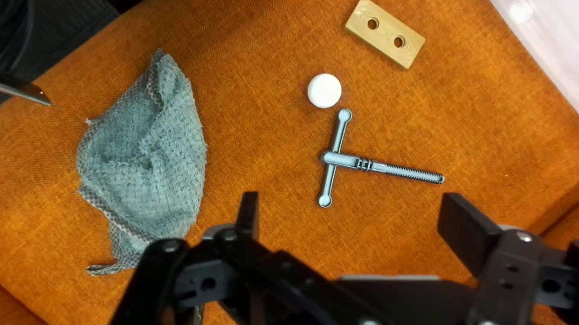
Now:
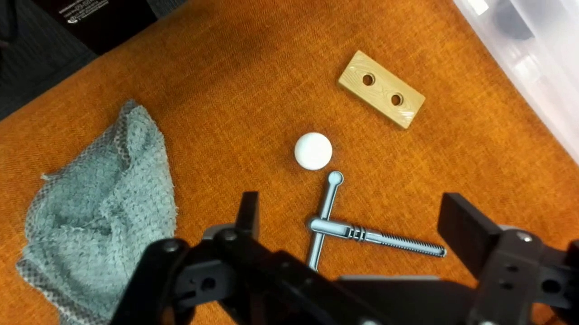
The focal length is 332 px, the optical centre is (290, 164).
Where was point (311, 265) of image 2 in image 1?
[324, 195]
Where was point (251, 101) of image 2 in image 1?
[266, 48]
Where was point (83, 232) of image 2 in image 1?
[128, 166]
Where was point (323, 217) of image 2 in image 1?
[334, 151]
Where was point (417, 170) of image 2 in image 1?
[418, 107]
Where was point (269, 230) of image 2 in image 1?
[287, 165]
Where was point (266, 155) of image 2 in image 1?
[281, 97]
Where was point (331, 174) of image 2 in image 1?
[340, 112]
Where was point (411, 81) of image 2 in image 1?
[412, 24]
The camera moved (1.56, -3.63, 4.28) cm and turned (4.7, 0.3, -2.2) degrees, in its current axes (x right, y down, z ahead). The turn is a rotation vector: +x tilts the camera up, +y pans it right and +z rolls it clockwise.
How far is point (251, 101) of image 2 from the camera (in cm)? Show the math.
In image 1: (266, 48)
Lens distortion: small
Without the rotation = (266, 48) rotated by (-4.7, -0.3, 2.2) degrees = (269, 77)
Disparity in y = 77 - 101 = -24 px
Pixels from centre = 77 - 164 = -87 px
Depth = (focal length · move down - pixels from centre · move ahead) / disparity = (332 · (-3.63) - (-87) · 4.28) / (-24) = (-1205.16 - (-372.36)) / (-24) = -832.8 / (-24) = 34.7 cm
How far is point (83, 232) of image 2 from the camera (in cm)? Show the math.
In image 1: (128, 166)
Lens distortion: small
Without the rotation = (128, 166) rotated by (-4.7, -0.3, 2.2) degrees = (125, 187)
Disparity in y = 187 - 232 = -45 px
Pixels from centre = 187 - 164 = 23 px
Depth = (focal length · move down - pixels from centre · move ahead) / disparity = (332 · (-3.63) - 23 · 4.28) / (-45) = (-1205.16 - 98.44) / (-45) = -1303.6 / (-45) = 29.0 cm
